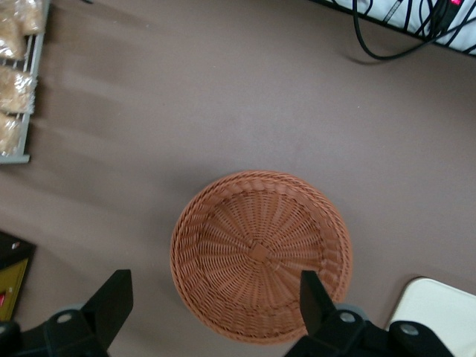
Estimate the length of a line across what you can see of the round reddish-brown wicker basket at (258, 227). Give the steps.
Physical span ~ 29.2 cm
Edge pixels: (195, 314), (325, 197)
Apparent span = sqrt((325 - 195)**2 + (314 - 197)**2) = 175 px
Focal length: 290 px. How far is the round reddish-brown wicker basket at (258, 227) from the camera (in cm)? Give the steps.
Distance = focal length * physical span / apparent span = 290 * 29.2 / 175 = 48.4 cm
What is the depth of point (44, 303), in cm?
56.1
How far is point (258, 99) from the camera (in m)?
0.49
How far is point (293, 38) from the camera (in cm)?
48.0
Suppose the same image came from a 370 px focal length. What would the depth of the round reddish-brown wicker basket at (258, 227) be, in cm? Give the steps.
Distance = focal length * physical span / apparent span = 370 * 29.2 / 175 = 61.7 cm
